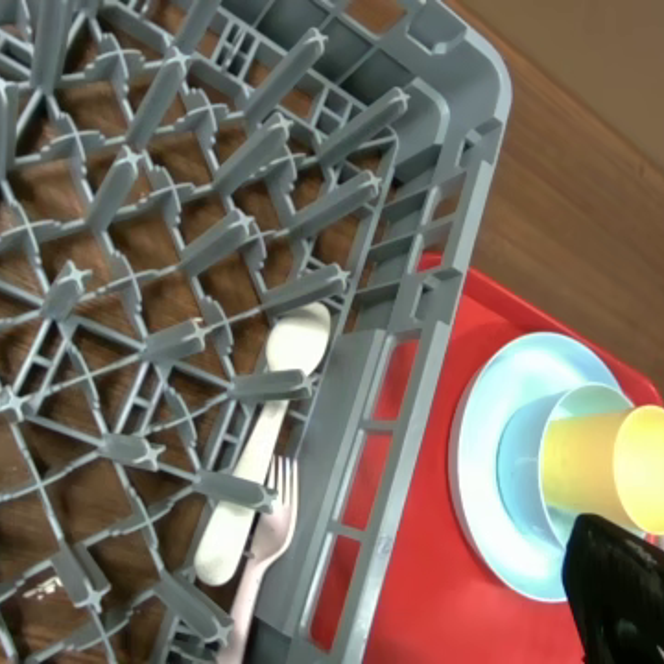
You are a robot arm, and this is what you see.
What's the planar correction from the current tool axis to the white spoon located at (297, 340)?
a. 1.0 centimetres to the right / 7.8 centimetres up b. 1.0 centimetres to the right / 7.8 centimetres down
b.
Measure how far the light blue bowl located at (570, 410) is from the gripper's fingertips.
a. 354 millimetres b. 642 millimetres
a.
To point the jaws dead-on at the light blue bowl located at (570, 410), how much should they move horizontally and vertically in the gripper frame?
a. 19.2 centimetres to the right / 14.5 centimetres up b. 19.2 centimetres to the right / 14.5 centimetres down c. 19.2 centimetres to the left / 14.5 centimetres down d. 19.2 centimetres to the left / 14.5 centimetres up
b.
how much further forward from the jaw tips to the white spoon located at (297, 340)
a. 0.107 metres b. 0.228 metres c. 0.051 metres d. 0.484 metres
b.
